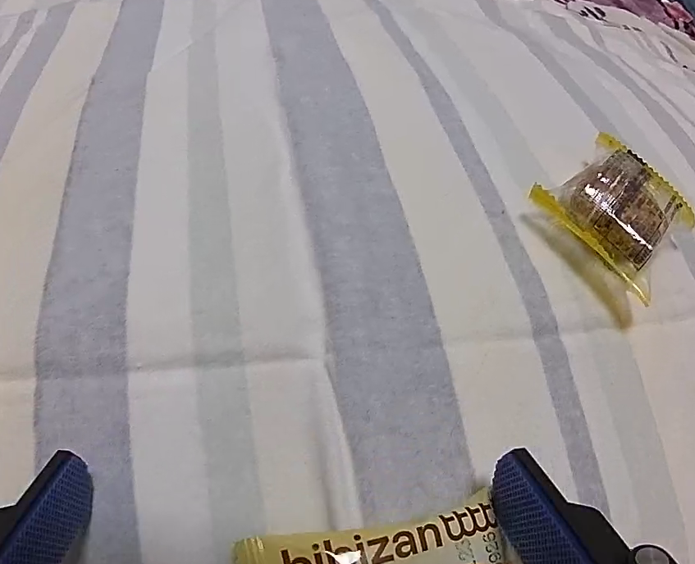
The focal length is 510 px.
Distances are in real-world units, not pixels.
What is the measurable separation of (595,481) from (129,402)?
0.437 feet

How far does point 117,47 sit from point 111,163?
9.6cm

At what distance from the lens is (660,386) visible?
5.88 inches

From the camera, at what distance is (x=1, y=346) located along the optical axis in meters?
0.118

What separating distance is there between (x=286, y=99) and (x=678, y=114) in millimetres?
273

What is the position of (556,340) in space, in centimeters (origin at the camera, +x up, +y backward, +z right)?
(-1.8, -15.1, 6.7)

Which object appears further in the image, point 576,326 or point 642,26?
point 642,26

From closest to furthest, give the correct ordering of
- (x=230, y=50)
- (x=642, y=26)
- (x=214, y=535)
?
1. (x=214, y=535)
2. (x=230, y=50)
3. (x=642, y=26)

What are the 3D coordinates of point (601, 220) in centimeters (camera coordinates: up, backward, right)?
(2.2, -16.0, 8.9)

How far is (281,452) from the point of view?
0.391 feet

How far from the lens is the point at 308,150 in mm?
180

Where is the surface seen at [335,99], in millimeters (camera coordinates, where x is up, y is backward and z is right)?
(76, -202, -4)

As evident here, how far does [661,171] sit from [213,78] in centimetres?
22.6

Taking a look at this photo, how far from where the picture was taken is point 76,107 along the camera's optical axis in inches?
7.16

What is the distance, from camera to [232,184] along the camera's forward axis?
0.165 m

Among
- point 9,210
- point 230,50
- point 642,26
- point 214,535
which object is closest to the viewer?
point 214,535

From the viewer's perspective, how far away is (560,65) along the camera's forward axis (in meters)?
0.277

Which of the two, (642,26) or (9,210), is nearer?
(9,210)

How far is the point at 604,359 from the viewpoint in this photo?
0.151 meters

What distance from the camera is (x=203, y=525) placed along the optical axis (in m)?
0.106

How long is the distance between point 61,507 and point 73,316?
60mm

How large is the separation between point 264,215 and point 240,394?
0.200 feet

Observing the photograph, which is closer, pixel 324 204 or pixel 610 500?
pixel 610 500
